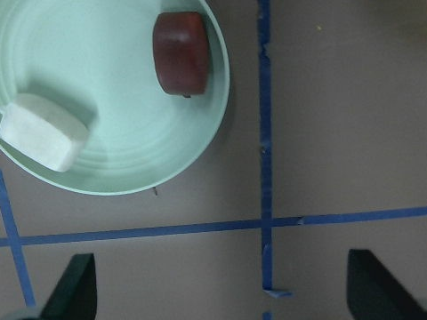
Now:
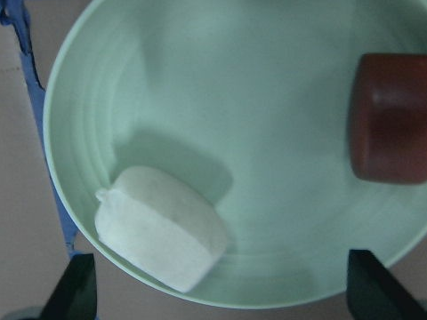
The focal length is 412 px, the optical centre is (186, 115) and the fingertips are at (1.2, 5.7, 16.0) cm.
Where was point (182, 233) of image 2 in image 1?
[52, 128]
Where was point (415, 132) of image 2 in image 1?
[182, 57]
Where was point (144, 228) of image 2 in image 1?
[28, 127]
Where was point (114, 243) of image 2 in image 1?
[10, 139]
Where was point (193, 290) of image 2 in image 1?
[65, 170]
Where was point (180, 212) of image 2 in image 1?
[51, 116]
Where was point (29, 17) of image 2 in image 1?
out of view
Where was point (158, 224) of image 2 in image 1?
[37, 123]
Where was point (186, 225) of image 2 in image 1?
[55, 123]
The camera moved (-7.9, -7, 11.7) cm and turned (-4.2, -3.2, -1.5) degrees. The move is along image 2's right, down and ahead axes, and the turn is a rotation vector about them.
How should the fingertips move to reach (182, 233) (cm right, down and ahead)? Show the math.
Match in image 1: (52, 128)
Lens distortion: small
With the camera's turn undone = (52, 128) rotated by (4.2, 3.2, 1.5) degrees = (77, 95)
Disparity in y = 95 - 233 = -138 px
Pixels from centre = 95 - 115 = -20 px
Depth = (focal length * move down - pixels from centre * move ahead) / disparity = (412 * (-7) - (-20) * 11.7) / (-138) = (-2884 - (-234)) / (-138) = -2650 / (-138) = 19.2 cm
Right of the camera = (x - centre x) * depth / focal length = (182 - 186) * 19.2 / 412 = -0.2 cm
Down from the camera = (y - centre y) * depth / focal length = (233 - 115) * 19.2 / 412 = 5.5 cm
From the fingertips = (right, down, depth) - fingertips = (-0.2, 5.5, 19.2) - (1.2, 5.7, 16.0) = (-1.4, -0.2, 3.2) cm
Between the fingers? no
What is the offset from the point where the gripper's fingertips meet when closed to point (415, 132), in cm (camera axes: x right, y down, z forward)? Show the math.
Match in image 1: (182, 57)
Lens distortion: small
With the camera's turn undone = (182, 57) rotated by (4.2, 3.2, 1.5) degrees = (207, 26)
Disparity in x = 207 - 415 = -208 px
Pixels from centre = 207 - 186 = 21 px
Depth = (focal length * move right - pixels from centre * move ahead) / disparity = (412 * (-7.9) - 21 * 11.7) / (-208) = (-3254.8 - 245.7) / (-208) = -3500.5 / (-208) = 16.8 cm
Right of the camera = (x - centre x) * depth / focal length = (415 - 186) * 16.8 / 412 = 9.3 cm
Down from the camera = (y - centre y) * depth / focal length = (132 - 115) * 16.8 / 412 = 0.7 cm
From the fingertips = (right, down, depth) - fingertips = (9.3, 0.7, 16.8) - (1.2, 5.7, 16.0) = (8.1, -5.0, 0.8) cm
Between the fingers? no
